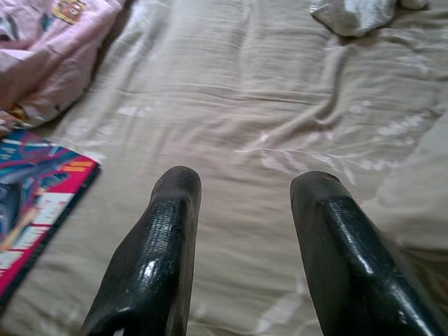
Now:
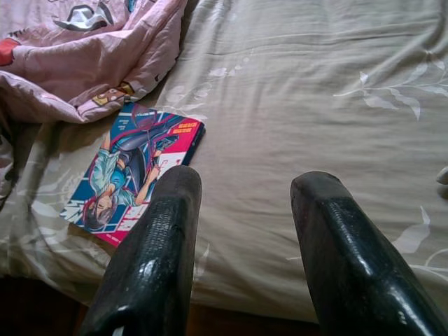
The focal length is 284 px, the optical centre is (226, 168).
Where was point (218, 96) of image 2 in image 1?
[122, 136]
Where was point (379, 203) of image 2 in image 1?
[260, 267]
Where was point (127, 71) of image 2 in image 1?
[23, 95]
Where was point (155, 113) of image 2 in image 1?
[48, 145]
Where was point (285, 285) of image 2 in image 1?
out of view
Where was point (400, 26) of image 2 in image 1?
[300, 94]
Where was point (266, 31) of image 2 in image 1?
[181, 77]
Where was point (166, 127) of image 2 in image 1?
[57, 163]
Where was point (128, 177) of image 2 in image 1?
[0, 216]
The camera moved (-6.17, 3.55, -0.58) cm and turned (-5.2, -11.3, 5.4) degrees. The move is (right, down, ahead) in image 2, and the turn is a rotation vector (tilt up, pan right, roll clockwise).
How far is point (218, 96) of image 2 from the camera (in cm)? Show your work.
Same point in image 1: (122, 136)
Lens distortion: small
Without the rotation = (122, 136) rotated by (5.2, 11.3, -5.4) degrees = (177, 119)
Shift in x = 177 − 218 = -41 px
Pixels from centre = 177 − 226 = -49 px
Depth = (focal length × move right − pixels from centre × move ahead) / shift = (284 × (-6.17) − (-49) × (-0.58)) / (-41) = (-1752.28 − 28.42) / (-41) = -1780.7 / (-41) = 43.4 cm
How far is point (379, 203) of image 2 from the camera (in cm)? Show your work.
Same point in image 1: (260, 267)
Lens distortion: small
Without the rotation = (260, 267) rotated by (5.2, 11.3, -5.4) degrees = (326, 236)
Shift in x = 326 − 379 = -53 px
Pixels from centre = 326 − 226 = 100 px
Depth = (focal length × move right − pixels from centre × move ahead) / shift = (284 × (-6.17) − 100 × (-0.58)) / (-53) = (-1752.28 − (-58)) / (-53) = -1694.28 / (-53) = 32.0 cm
